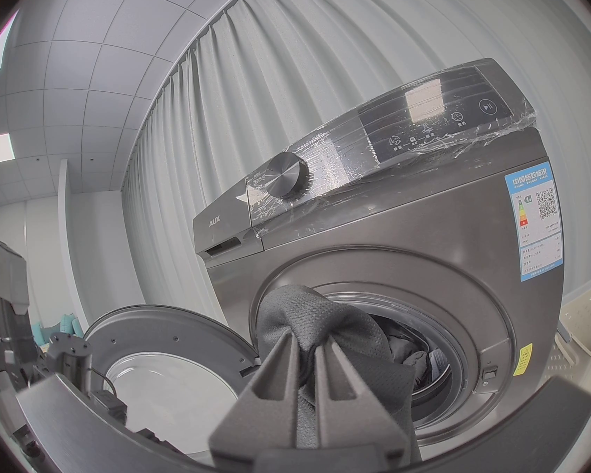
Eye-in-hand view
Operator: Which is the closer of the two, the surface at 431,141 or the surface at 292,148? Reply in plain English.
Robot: The surface at 431,141 sits closer.
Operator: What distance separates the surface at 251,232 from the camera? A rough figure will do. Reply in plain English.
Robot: The surface at 251,232 sits about 0.27 m away.
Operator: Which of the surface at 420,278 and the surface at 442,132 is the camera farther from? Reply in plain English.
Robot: My answer is the surface at 420,278.
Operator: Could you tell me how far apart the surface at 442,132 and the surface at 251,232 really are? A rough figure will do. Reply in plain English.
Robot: I get 0.27 m.
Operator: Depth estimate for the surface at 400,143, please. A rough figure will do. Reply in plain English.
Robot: Around 0.15 m.
